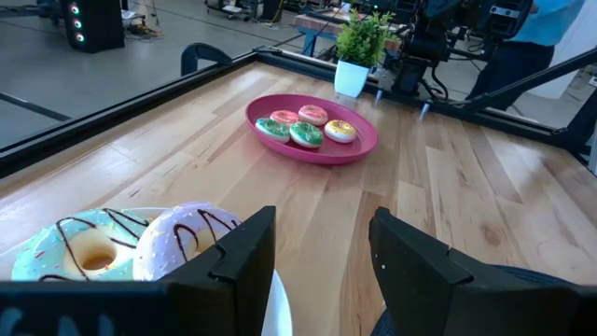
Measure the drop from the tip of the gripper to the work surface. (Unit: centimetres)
about 13.2 cm
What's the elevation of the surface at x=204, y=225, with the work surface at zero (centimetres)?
about 9.2 cm
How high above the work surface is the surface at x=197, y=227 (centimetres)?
about 9.3 cm
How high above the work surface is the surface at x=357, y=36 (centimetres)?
about 12.2 cm
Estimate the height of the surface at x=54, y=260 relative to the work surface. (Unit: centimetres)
about 6.5 cm
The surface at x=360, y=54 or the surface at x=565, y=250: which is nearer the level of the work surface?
the surface at x=565, y=250
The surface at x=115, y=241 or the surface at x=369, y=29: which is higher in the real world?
the surface at x=369, y=29
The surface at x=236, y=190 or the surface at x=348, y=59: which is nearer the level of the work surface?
the surface at x=236, y=190
